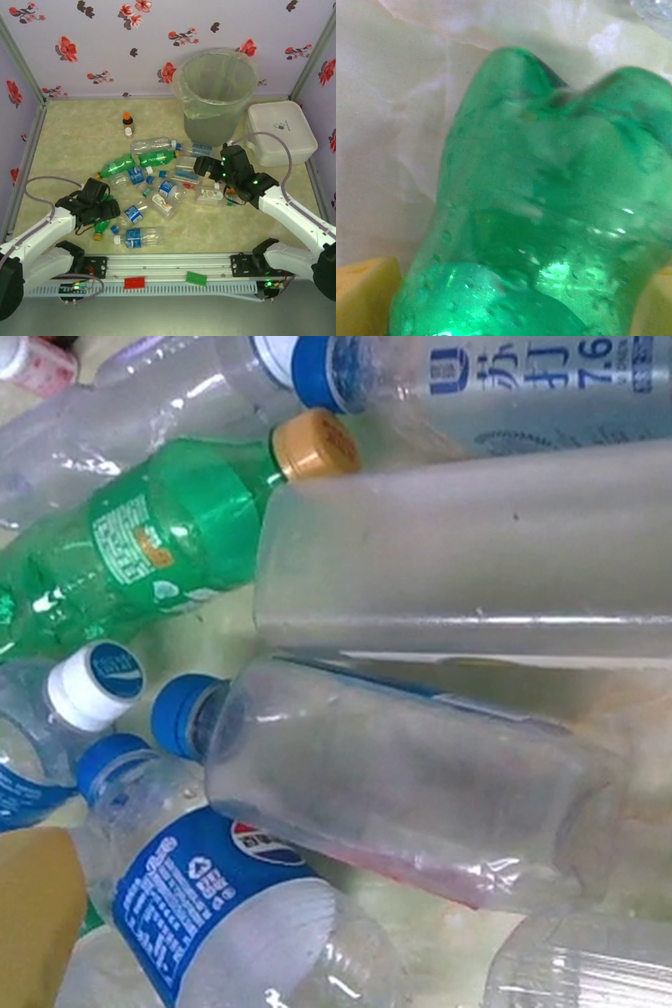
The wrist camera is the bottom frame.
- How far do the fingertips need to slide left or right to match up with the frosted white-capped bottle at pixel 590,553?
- Estimate: 3.5 centimeters right.
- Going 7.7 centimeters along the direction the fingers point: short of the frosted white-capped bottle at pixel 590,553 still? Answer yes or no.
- yes
